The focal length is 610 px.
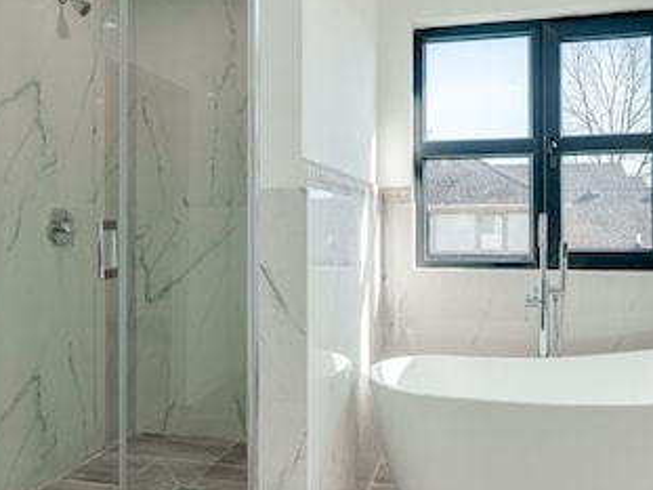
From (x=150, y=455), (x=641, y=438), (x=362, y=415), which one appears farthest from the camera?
(x=362, y=415)

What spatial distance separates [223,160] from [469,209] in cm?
142

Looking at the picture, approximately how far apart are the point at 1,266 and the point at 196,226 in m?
0.82

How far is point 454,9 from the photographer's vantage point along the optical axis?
2.90 meters

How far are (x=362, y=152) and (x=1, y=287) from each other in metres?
1.51

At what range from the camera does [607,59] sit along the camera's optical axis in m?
2.84

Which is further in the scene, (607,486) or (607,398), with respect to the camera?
(607,398)

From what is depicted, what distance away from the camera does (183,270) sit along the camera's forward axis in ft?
7.14

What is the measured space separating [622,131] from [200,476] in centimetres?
236

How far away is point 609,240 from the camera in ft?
9.33

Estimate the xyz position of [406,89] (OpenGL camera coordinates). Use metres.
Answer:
(0.39, 0.77, -2.98)

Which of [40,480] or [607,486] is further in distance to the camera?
[40,480]

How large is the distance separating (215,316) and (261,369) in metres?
0.34

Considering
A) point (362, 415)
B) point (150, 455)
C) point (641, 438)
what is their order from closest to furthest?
1. point (641, 438)
2. point (150, 455)
3. point (362, 415)

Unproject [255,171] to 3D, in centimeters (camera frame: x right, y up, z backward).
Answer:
(-22, 23, -192)

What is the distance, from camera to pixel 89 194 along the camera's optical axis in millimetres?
2322

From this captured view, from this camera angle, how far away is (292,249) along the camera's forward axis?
1.80m

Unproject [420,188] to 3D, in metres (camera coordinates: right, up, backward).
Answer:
(0.48, 0.29, -3.07)

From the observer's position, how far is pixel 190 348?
2.19 m

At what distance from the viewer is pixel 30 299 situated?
242 cm

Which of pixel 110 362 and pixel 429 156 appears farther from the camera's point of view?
pixel 429 156

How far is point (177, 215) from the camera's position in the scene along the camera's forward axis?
7.11ft

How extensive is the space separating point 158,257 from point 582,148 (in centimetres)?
199
